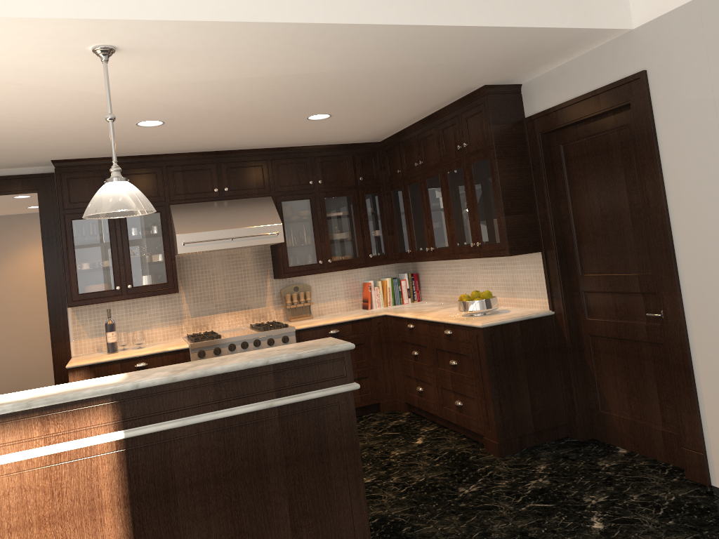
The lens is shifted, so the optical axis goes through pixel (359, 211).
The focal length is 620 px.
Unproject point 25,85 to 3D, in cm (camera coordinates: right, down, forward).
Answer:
(-176, -66, 327)

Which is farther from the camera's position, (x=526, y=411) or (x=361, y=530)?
(x=526, y=411)

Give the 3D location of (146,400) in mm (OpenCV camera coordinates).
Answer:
(-877, 780, 2552)

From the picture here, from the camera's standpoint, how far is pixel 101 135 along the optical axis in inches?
181

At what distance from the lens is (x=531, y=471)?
3.91 meters

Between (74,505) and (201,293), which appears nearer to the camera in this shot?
(74,505)

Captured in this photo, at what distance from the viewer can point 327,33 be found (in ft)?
10.0

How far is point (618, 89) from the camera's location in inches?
147

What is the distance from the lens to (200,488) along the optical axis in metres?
2.59

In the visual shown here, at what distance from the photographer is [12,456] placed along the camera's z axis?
2344 mm

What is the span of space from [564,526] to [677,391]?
104 centimetres

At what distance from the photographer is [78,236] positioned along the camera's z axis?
5.28 metres

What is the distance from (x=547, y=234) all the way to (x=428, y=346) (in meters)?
1.37

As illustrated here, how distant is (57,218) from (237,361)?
3548 mm

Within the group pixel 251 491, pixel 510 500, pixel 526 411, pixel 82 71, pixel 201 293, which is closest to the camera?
pixel 251 491

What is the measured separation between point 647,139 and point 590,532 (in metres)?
2.13

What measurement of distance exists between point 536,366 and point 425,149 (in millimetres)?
2097

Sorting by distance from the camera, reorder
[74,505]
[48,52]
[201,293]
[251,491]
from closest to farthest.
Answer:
[74,505], [251,491], [48,52], [201,293]

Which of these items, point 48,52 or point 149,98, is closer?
point 48,52

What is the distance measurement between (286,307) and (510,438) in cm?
254

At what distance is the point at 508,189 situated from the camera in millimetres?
4498

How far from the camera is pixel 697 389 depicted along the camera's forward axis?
3.42 meters

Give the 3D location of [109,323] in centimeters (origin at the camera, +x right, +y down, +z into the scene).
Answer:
(-211, 95, 523)
